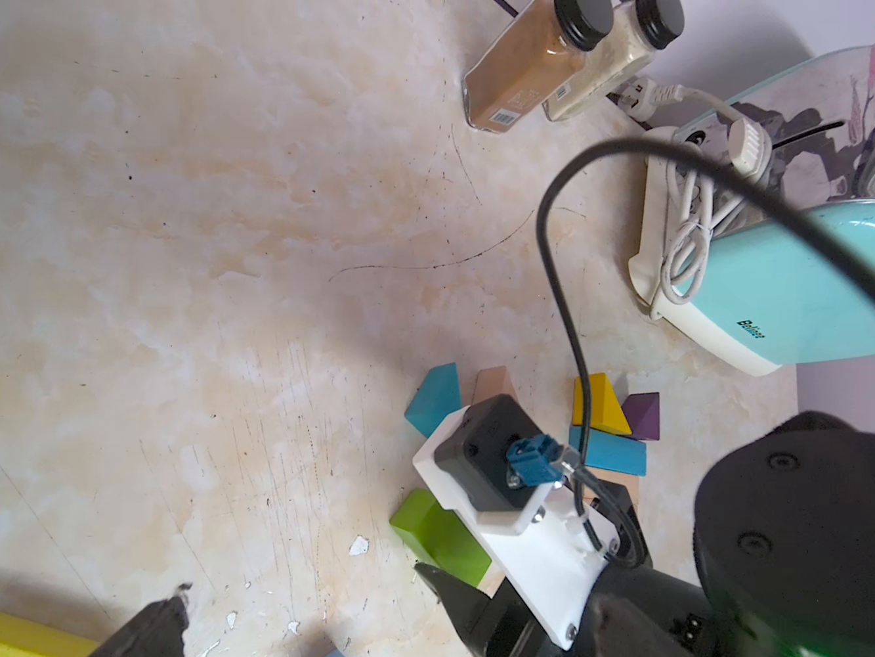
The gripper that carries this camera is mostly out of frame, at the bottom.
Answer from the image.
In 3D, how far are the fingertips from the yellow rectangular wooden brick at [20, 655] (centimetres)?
~16.5 cm
